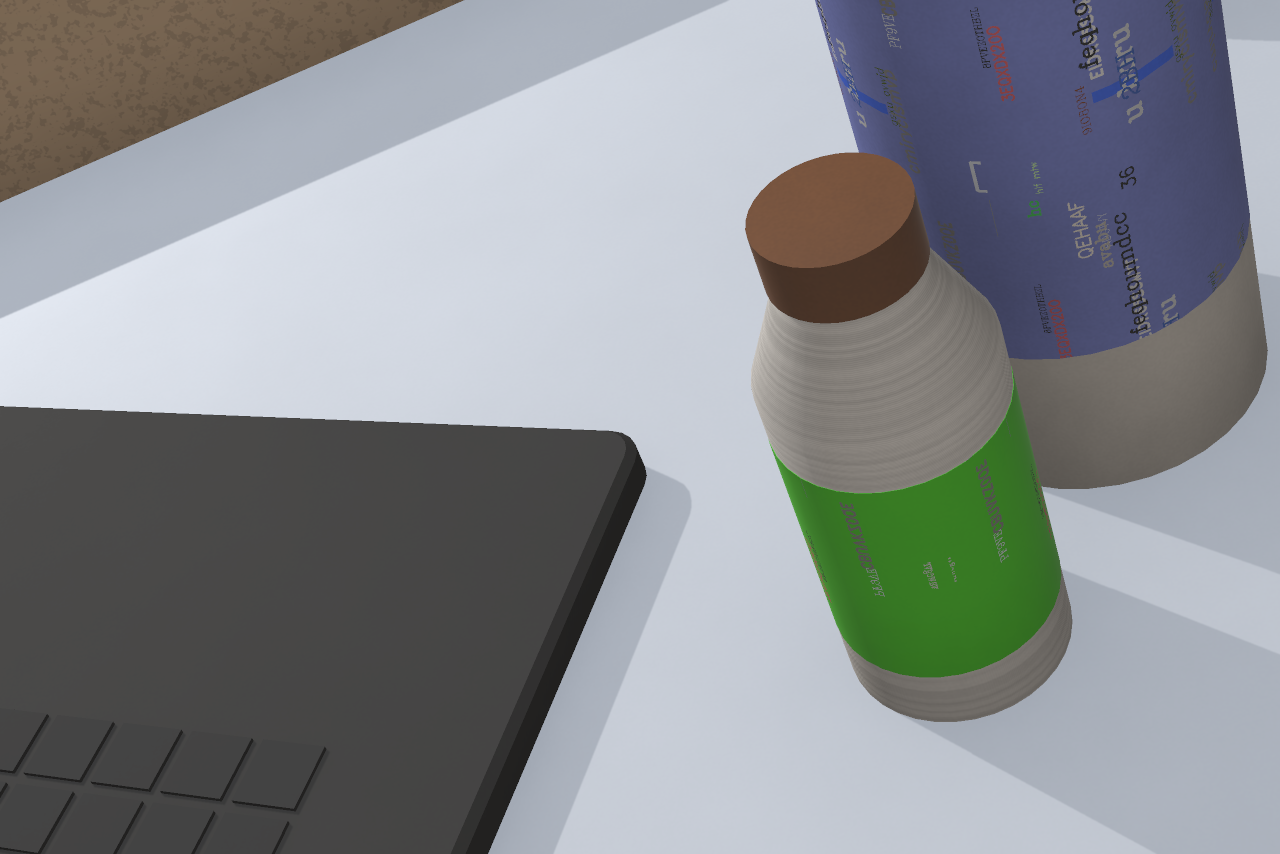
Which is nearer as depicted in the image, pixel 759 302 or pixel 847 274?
pixel 847 274

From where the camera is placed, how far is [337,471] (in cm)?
52.5

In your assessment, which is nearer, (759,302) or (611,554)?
(611,554)

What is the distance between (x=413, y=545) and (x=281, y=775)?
6.6 cm

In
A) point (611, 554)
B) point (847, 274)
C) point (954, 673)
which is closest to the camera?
point (847, 274)

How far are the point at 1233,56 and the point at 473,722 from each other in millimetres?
264

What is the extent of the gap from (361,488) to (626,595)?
0.076 m

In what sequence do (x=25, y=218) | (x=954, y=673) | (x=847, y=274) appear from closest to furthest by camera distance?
1. (x=847, y=274)
2. (x=954, y=673)
3. (x=25, y=218)

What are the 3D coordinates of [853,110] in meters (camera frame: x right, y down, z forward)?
(0.042, -0.063, 0.425)

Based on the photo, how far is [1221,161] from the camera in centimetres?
42.5

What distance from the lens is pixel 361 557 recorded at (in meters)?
0.501

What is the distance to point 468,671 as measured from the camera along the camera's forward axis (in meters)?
0.466

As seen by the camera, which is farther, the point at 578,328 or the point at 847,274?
the point at 578,328

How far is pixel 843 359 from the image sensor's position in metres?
0.374

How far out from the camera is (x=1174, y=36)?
39.6 cm

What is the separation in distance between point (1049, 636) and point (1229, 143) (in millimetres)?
104

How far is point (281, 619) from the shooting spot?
1.622 ft

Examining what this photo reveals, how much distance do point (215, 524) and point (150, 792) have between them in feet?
0.259

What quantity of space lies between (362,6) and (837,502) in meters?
0.342

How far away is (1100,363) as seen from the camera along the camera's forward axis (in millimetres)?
439

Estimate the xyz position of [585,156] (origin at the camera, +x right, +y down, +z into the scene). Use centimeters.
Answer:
(-1.5, -7.6, 60.7)

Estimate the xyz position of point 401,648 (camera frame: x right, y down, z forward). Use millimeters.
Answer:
(-53, 49, 477)

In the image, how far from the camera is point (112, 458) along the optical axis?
555 millimetres
